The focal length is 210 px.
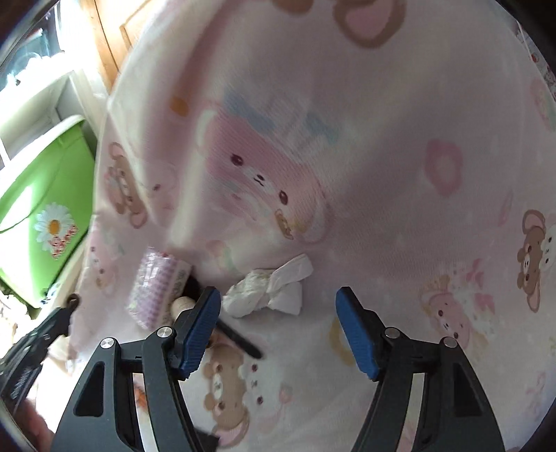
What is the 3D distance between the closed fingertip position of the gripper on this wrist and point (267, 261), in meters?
0.022

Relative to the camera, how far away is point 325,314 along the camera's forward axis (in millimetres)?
142

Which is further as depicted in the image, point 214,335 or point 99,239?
point 99,239

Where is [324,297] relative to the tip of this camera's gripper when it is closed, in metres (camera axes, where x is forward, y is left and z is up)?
(0.015, -0.032, -0.008)

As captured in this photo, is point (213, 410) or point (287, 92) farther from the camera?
point (213, 410)

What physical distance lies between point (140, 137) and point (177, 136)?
0.081ft

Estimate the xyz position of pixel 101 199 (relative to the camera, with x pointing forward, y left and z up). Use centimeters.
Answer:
(18.5, 20.7, 4.2)

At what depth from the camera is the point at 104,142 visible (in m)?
0.159

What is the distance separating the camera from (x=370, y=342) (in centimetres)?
6.9

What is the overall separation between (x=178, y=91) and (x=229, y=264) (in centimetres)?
11.8

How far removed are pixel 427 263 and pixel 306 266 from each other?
75mm

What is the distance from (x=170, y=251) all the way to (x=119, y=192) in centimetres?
9.5

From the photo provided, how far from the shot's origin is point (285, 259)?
0.420 ft

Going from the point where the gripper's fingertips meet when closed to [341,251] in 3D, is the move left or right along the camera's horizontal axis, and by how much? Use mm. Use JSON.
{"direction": "right", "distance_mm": 34}

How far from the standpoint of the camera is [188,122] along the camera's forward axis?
0.085 m

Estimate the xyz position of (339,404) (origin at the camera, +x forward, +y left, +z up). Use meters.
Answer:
(0.096, -0.038, -0.103)

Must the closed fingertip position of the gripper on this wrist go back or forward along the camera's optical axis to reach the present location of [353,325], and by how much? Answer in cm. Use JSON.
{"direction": "back", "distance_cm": 4.3}

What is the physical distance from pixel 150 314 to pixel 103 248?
0.120 metres

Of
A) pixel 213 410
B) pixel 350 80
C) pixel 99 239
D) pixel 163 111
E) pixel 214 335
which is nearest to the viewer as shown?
pixel 350 80

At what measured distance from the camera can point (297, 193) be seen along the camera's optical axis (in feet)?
0.318

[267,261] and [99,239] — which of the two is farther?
[99,239]

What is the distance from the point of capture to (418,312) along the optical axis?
0.118 meters

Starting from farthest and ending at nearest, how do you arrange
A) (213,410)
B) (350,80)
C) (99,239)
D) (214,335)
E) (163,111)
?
(99,239) → (214,335) → (213,410) → (163,111) → (350,80)

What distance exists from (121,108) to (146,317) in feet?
0.543

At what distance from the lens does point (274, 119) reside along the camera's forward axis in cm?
7.4

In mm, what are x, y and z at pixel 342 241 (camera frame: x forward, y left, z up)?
(108, -34, -4)

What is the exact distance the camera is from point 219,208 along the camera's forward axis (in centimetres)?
12.1
